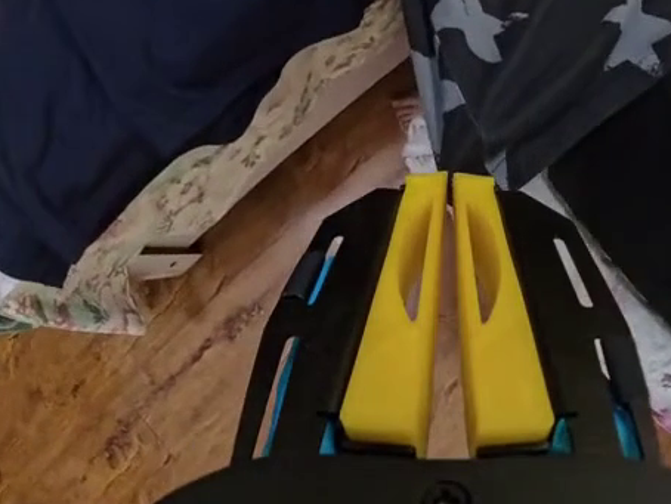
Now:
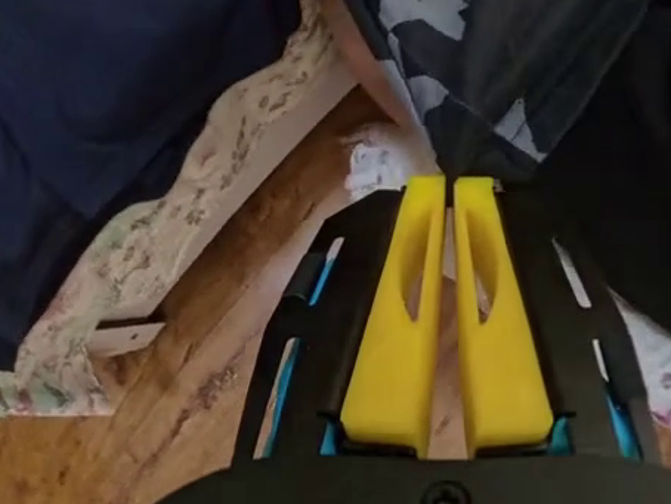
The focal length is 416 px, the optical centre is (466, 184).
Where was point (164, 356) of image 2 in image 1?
[197, 286]
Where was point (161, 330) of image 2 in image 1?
[198, 260]
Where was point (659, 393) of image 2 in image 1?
[658, 392]
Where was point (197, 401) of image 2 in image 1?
[222, 331]
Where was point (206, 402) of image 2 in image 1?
[230, 334]
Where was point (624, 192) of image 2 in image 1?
[660, 199]
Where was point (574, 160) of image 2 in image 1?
[610, 160]
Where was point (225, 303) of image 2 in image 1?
[264, 244]
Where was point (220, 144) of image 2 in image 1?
[287, 97]
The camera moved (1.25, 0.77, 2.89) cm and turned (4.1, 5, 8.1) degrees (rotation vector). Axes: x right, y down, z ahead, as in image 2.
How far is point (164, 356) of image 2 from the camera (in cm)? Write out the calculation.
In image 1: (197, 286)
Lens distortion: too large to triangulate
Estimated depth ≈ 67.9 cm
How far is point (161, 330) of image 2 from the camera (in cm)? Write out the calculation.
In image 1: (198, 260)
Lens distortion: too large to triangulate
Estimated depth ≈ 69.1 cm
